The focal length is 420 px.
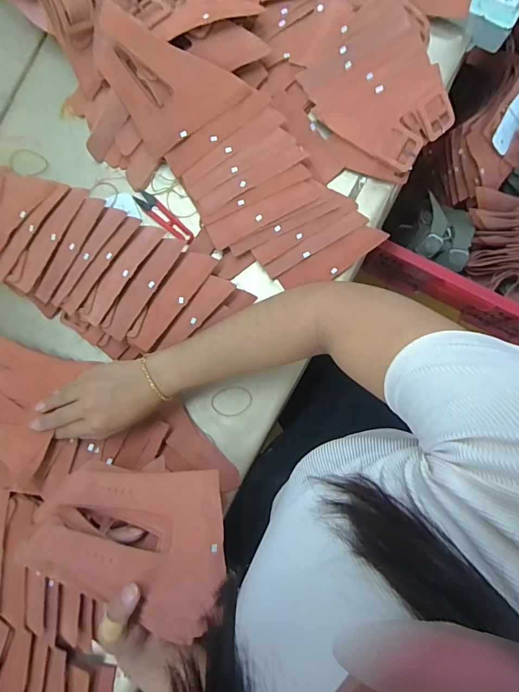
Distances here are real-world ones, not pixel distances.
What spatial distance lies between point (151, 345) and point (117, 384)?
8.0 centimetres

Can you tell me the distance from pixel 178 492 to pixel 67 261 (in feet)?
1.042

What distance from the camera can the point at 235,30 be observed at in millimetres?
519

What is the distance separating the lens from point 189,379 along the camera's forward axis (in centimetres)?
44.9

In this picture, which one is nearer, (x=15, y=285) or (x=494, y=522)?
(x=494, y=522)

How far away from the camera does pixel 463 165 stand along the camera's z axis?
2.515ft

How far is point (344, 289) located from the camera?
1.189ft

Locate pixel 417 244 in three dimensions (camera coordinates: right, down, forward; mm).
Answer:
(286, -185, 755)

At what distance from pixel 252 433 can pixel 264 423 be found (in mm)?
21

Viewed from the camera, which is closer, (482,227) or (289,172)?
(289,172)

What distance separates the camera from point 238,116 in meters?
0.520

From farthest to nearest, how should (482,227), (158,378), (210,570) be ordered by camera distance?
(482,227) > (158,378) > (210,570)

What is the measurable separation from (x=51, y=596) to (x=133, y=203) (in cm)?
49.6

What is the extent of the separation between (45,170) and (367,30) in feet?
1.507

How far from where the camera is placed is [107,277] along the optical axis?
0.512 metres

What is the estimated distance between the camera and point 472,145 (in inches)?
28.57

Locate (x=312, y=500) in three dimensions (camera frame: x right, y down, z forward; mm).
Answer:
(38, 110, 298)

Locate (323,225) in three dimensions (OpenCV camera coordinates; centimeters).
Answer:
(8.4, -15.8, 54.6)

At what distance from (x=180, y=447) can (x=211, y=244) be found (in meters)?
0.268

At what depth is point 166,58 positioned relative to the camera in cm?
48.9

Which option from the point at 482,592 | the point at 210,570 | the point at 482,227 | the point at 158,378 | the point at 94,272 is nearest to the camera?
the point at 482,592

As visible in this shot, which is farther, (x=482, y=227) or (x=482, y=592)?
(x=482, y=227)

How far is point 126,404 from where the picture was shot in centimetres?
45.5
